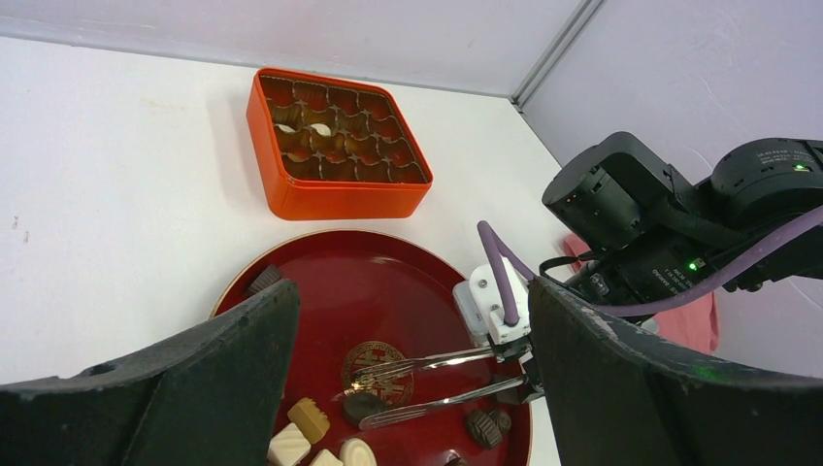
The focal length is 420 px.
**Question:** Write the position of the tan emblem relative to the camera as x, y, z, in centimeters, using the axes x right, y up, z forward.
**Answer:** -4.2, -11.0, 38.8

